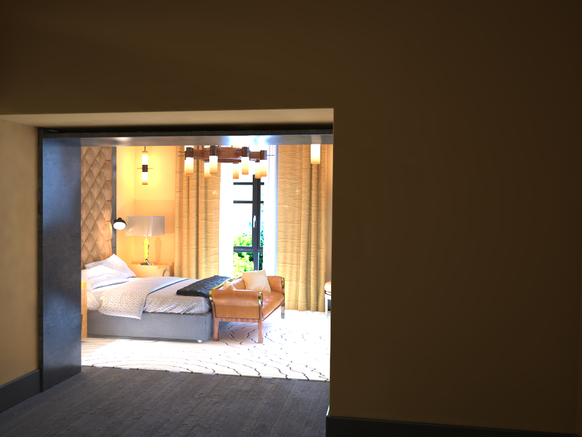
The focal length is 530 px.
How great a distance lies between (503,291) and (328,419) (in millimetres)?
1378

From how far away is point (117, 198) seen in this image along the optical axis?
8.26 metres

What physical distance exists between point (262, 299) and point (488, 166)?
3.47 m

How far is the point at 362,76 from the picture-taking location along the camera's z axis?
11.2ft

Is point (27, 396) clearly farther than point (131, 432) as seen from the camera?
Yes

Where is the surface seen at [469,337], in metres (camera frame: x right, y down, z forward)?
(1.12, 0.75, 3.34)

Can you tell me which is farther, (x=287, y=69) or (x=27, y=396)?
(x=27, y=396)

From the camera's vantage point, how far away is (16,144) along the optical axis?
13.6 ft

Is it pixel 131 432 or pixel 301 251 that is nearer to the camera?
pixel 131 432

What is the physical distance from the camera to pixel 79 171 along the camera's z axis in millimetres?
4962

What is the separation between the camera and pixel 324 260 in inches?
319

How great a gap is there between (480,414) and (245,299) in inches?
129

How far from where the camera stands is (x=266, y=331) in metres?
6.76

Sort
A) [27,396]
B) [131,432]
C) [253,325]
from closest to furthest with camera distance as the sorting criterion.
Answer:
1. [131,432]
2. [27,396]
3. [253,325]

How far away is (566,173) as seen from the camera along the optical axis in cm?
324

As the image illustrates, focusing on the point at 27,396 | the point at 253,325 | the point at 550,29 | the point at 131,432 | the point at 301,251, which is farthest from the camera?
the point at 301,251

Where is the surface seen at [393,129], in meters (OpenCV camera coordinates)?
(0.65, -0.56, 3.40)

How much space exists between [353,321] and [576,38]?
2.19 meters

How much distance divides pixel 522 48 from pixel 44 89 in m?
3.20

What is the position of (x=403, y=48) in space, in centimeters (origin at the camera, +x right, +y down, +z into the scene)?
(71, -107, 339)

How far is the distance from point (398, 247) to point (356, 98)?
99 cm

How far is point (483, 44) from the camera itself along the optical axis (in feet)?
10.8

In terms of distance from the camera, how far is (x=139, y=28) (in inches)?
145
